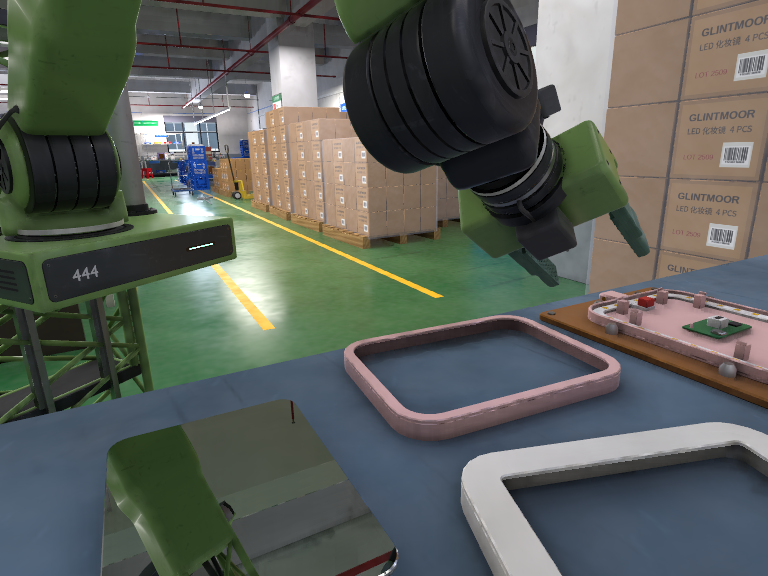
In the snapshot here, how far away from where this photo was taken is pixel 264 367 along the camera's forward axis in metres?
0.448

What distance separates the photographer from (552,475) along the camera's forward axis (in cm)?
28.3

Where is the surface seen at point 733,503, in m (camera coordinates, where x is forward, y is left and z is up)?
(0.266, -0.195, -0.120)

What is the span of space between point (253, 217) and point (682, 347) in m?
7.742

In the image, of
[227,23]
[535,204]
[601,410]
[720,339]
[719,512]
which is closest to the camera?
[719,512]

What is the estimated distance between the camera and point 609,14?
308.6cm

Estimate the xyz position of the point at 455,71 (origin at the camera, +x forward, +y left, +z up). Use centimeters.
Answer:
(23.4, -3.5, 10.6)

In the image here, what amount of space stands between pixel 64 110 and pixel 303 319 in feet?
7.749

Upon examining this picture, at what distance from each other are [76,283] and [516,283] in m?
3.304

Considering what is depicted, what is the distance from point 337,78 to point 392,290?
39.824ft

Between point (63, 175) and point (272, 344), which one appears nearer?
point (63, 175)

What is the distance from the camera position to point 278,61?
915.6 centimetres

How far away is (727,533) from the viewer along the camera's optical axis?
24.6 centimetres

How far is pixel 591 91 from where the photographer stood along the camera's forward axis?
10.775ft

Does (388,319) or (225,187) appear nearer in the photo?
(388,319)

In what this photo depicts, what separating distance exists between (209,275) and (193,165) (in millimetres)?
10940

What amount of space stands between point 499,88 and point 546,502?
0.227 metres

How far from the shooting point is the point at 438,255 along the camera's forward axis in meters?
4.644

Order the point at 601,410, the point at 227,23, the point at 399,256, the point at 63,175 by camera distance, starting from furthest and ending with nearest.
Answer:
the point at 227,23 > the point at 399,256 > the point at 63,175 > the point at 601,410

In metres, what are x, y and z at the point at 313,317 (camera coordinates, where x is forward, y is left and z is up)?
(2.984, 0.441, -0.184)

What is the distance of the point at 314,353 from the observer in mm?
2451

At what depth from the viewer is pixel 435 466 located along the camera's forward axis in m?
0.303

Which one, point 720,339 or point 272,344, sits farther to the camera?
point 272,344
